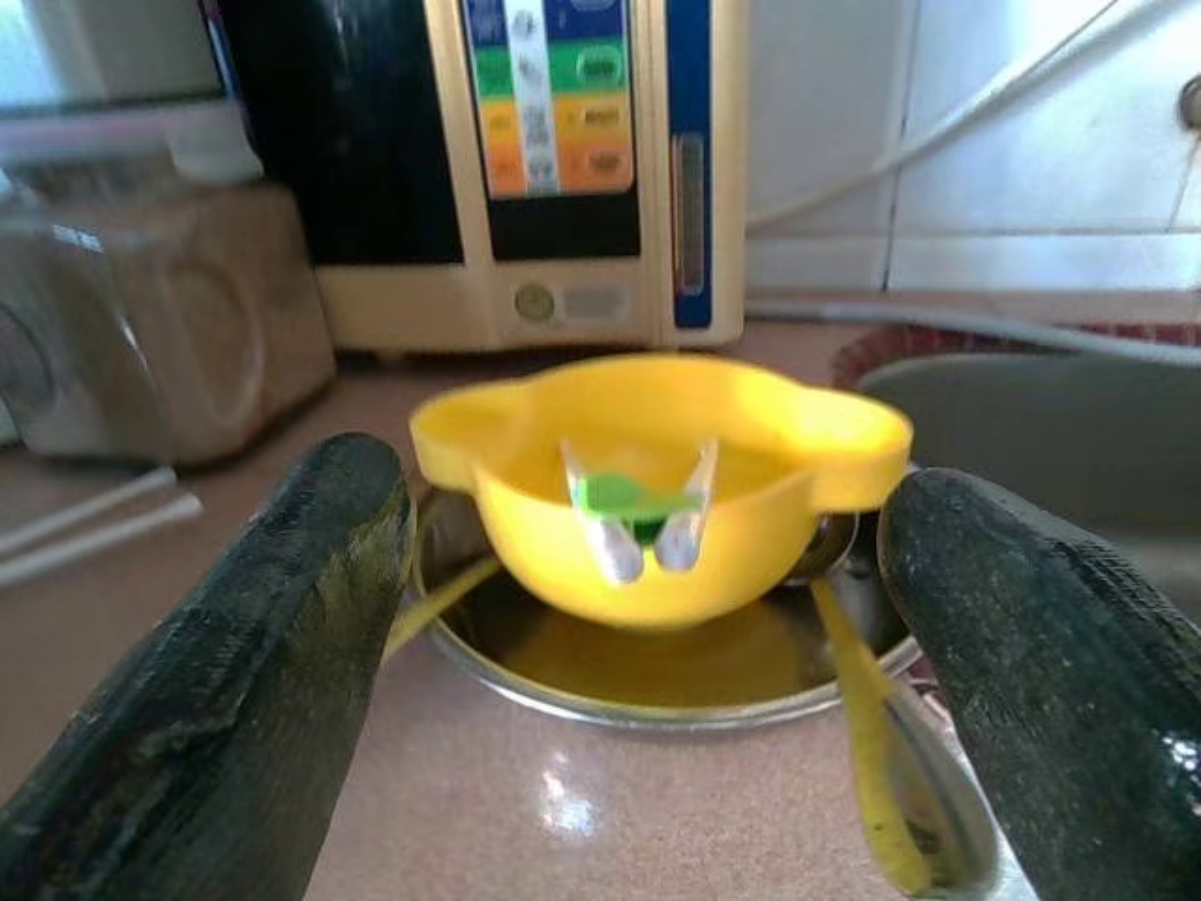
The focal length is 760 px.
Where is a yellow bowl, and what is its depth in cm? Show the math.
Location: (822, 473)
Endpoints: (484, 525), (911, 436)
Apparent span = sqrt((911 - 484)^2 + (525 - 436)^2) = 436 px
True span: about 12.3 cm
Distance = focal length * true span / apparent span = 760 * 12.3 / 436 = 21.4 cm
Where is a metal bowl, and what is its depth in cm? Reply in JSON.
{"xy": [757, 665], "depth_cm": 20.6}
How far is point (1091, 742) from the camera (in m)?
0.063
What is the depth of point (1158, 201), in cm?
45.9
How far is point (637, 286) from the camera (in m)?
0.365
